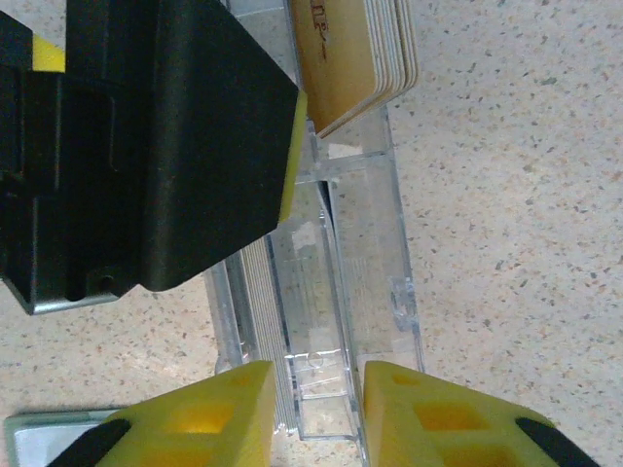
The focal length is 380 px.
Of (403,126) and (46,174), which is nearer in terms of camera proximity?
(46,174)

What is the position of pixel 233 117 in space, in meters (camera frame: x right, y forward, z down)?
(-0.017, 0.081, -0.026)

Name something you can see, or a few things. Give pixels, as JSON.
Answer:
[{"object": "clear plastic compartmented tray", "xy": [375, 252]}]

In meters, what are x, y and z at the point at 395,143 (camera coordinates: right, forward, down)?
(0.044, 0.202, -0.050)

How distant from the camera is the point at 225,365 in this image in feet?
0.736

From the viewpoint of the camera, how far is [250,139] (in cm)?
8.7

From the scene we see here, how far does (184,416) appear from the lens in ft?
0.234

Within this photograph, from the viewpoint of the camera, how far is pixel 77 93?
0.063 metres

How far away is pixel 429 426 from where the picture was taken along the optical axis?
7.2 cm

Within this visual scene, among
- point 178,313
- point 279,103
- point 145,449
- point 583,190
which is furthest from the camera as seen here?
point 178,313

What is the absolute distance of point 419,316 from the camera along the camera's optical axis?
0.210m

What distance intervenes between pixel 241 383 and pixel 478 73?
0.628ft

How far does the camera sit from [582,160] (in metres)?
0.193

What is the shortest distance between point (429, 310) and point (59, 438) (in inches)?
9.62

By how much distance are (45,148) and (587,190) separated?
22.7 cm

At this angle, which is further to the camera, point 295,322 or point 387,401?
point 295,322

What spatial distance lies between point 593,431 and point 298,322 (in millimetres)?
171

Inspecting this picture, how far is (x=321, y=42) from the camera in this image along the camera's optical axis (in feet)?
0.366
